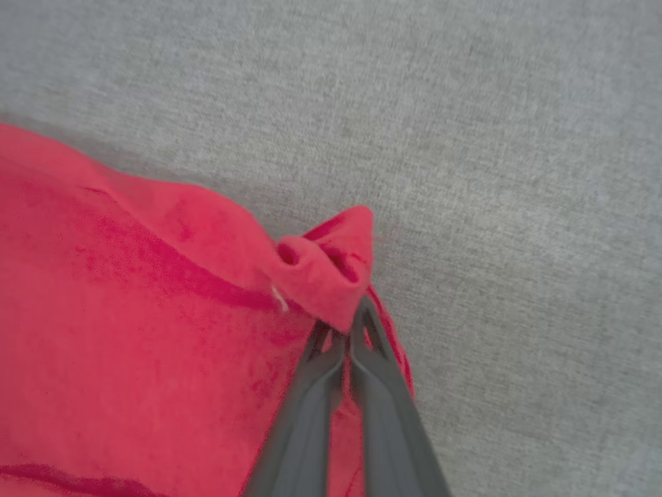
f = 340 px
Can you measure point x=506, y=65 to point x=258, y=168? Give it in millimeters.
Just about 97mm.
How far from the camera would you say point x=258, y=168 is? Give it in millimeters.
It's roughly 120mm from the lens.
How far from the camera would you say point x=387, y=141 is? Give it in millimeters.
That's 119mm.
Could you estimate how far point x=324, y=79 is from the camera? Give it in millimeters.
Roughly 123mm.
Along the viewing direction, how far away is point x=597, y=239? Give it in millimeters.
Close to 112mm.
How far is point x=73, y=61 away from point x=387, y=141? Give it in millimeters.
Roughly 125mm.
